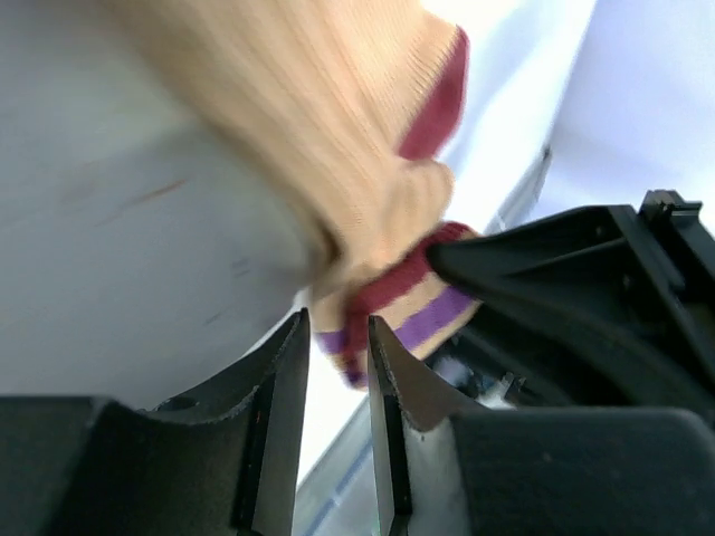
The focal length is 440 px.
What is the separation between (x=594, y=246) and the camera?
184mm

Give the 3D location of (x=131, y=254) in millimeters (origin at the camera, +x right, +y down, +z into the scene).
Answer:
(-47, -4, 91)

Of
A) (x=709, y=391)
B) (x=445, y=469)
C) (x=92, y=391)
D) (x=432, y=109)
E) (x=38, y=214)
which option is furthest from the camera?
(x=432, y=109)

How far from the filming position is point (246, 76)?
0.295 feet

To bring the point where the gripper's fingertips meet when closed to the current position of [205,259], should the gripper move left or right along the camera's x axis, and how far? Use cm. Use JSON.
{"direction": "left", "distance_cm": 3.2}

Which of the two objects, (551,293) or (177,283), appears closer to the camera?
(177,283)

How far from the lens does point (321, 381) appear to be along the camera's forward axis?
21.4 centimetres

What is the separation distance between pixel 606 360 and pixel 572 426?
0.133 m

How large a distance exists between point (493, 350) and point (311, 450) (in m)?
0.122

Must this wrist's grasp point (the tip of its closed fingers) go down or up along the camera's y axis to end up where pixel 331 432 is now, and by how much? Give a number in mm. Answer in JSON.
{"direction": "down", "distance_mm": 81}

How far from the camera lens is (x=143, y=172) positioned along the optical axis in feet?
0.281

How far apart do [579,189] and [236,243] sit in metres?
0.569

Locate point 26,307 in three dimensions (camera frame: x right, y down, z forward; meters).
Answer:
(-0.059, 0.007, 0.077)

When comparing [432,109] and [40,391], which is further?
[432,109]

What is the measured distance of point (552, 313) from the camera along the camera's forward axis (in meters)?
0.156

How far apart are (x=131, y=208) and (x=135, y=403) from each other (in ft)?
0.175

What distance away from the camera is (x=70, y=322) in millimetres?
85

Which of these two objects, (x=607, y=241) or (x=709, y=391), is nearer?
(x=709, y=391)

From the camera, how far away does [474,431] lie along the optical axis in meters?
0.032

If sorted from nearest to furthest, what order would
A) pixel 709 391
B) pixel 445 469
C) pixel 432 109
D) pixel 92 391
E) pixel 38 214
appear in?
pixel 445 469 < pixel 38 214 < pixel 92 391 < pixel 709 391 < pixel 432 109

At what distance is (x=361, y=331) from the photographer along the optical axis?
17.3 centimetres

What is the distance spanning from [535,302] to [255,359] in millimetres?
108

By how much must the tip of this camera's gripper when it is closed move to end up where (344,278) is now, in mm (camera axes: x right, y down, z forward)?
(2, -15, 11)

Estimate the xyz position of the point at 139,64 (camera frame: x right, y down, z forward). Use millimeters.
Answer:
(-38, -36, 76)

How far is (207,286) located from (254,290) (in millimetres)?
20

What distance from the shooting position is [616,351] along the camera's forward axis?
14.0cm

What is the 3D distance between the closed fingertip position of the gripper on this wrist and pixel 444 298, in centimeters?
5.5
